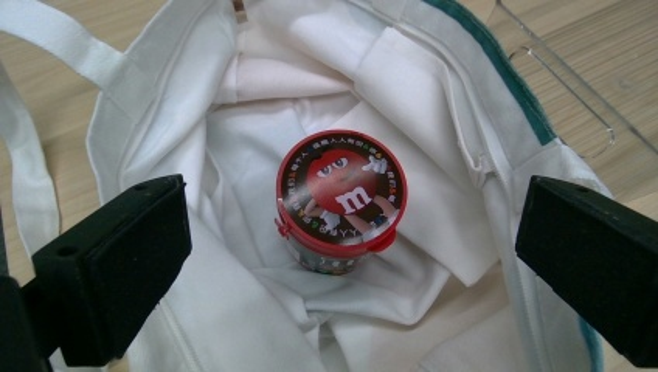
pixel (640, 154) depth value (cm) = 27
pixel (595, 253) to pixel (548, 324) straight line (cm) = 9
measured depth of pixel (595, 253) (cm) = 7
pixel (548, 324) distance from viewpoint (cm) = 14
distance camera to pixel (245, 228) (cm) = 23
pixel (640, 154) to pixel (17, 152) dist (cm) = 48
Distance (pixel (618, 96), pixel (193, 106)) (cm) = 35
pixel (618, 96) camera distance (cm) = 29
